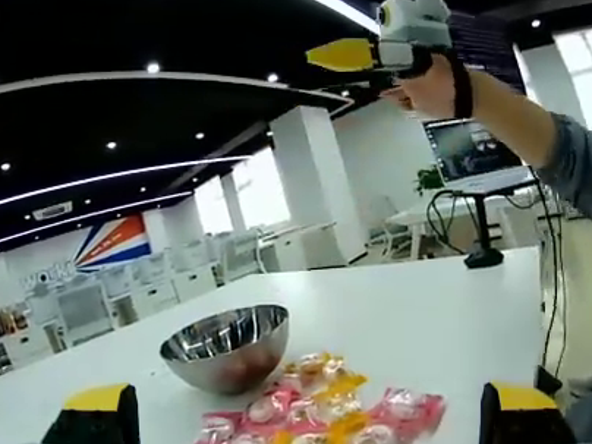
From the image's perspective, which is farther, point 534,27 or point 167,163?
point 167,163

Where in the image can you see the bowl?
(224, 346)

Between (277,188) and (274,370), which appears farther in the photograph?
(277,188)

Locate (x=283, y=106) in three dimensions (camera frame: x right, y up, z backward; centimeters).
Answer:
(-21.7, 191.7, -487.9)

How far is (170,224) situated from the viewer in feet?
21.062

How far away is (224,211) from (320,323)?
563.1 cm

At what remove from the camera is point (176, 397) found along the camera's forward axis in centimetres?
40.3

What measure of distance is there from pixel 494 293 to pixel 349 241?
414.7 cm

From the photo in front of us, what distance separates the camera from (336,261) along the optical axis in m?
4.155

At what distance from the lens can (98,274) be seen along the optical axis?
6.539ft

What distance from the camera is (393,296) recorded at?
626mm

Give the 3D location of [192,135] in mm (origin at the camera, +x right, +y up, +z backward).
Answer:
(-1737, 1464, -4870)

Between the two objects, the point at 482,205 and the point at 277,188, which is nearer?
the point at 482,205

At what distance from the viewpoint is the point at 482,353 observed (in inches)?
12.16

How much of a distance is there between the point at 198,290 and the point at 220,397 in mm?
2361

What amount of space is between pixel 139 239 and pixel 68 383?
21.200 ft

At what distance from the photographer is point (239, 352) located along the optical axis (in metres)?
0.342

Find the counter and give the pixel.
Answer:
(446,309)

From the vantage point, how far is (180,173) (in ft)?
19.357
